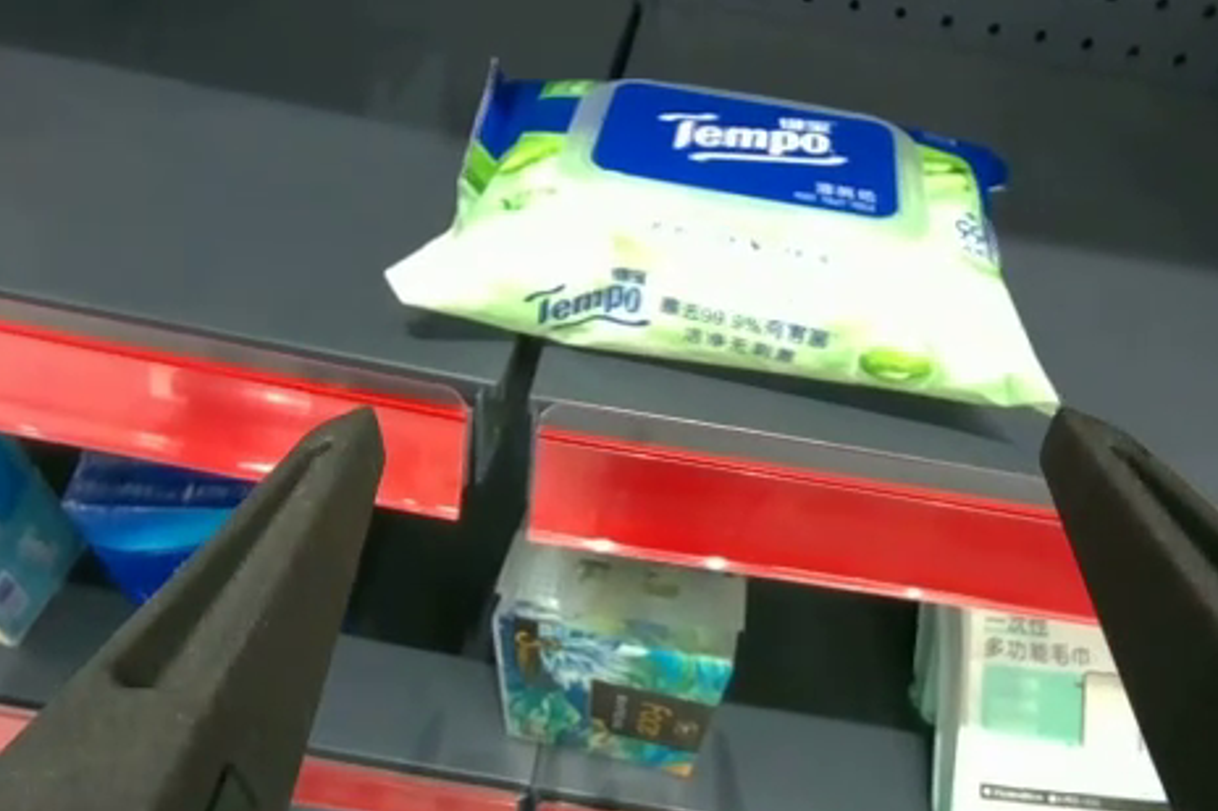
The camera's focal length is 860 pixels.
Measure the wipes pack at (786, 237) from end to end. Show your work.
Physical size ≈ 17.8 cm
Edges: (460, 191), (997, 267)
Size in the image = √((997 - 460)² + (267 - 191)²) = 542 px
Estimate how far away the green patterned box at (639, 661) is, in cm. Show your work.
Physical size ≈ 13.3 cm
Edges: (495, 633), (729, 680)
Size in the image = √((729 - 495)² + (680 - 633)²) = 239 px
Distance from the camera = focal length · physical size / size in the image = 860 · 13.3 / 239 = 47.9 cm
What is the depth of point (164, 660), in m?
0.08
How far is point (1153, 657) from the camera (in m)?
0.10
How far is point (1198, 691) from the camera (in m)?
0.09
